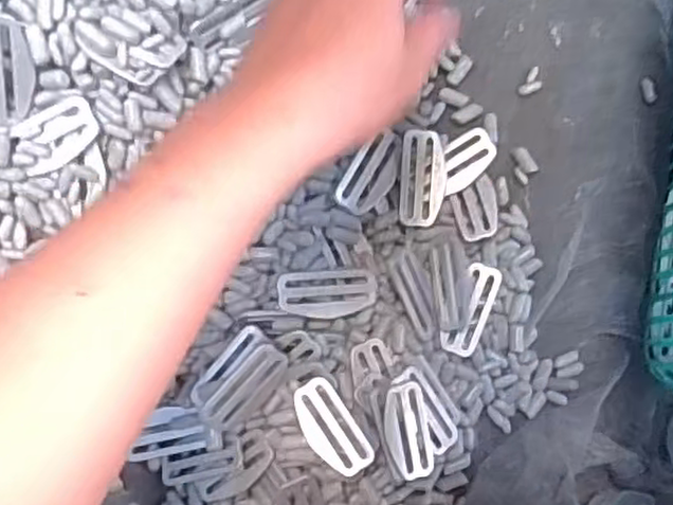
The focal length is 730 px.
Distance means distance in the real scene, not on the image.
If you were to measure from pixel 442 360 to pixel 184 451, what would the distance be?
174 millimetres

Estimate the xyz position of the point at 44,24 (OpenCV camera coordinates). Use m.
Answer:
(-0.144, -0.111, 0.405)

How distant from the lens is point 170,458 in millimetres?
465

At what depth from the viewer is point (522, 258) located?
0.483m

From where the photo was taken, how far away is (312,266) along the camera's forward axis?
0.465 metres

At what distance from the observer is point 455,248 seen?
461 millimetres

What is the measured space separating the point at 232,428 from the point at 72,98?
0.656 ft

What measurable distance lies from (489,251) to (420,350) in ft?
0.266

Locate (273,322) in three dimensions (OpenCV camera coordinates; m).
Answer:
(-0.037, 0.043, 0.445)

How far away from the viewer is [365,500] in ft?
1.493

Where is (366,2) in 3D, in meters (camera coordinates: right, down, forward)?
(0.013, -0.095, 0.300)

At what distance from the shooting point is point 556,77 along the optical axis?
0.495 meters

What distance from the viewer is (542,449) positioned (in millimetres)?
468

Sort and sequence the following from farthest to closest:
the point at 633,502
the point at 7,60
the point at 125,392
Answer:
the point at 633,502 > the point at 7,60 > the point at 125,392

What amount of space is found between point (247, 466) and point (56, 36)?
9.97 inches

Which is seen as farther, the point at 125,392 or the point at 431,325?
the point at 431,325

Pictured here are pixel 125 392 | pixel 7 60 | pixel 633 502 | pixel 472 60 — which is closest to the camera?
pixel 125 392

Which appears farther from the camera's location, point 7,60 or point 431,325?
point 431,325

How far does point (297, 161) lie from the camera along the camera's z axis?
0.930 feet

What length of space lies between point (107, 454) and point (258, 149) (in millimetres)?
118

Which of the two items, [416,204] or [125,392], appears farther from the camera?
[416,204]

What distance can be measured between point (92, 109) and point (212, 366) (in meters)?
0.155

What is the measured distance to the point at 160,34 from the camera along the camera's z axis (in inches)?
16.42
